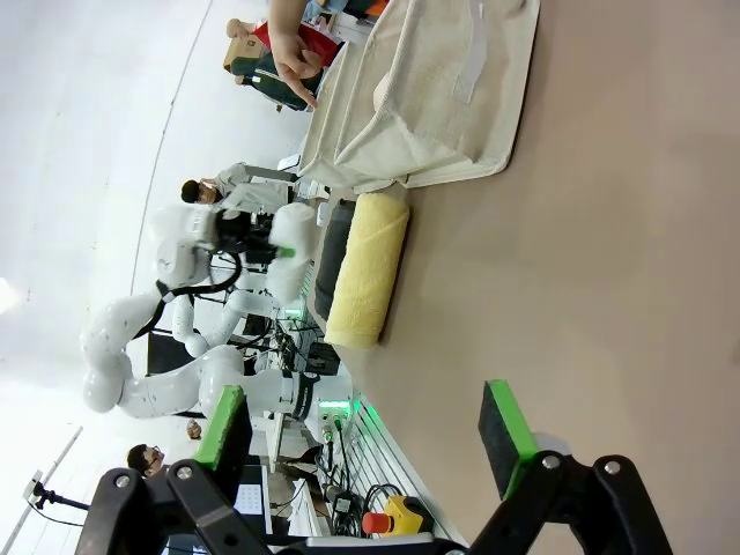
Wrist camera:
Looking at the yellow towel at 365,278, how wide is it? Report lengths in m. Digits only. 0.07
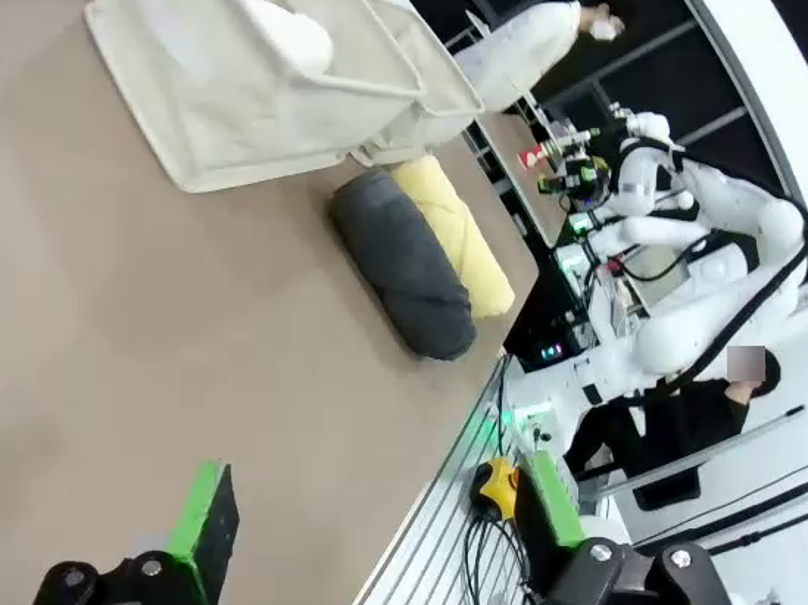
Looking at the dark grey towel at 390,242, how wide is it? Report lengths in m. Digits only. 0.08
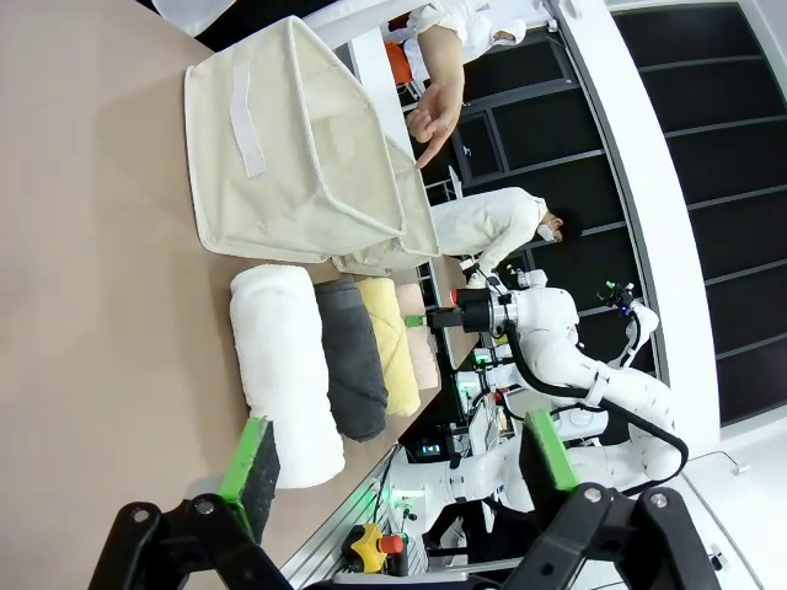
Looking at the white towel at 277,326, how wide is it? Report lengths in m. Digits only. 0.08
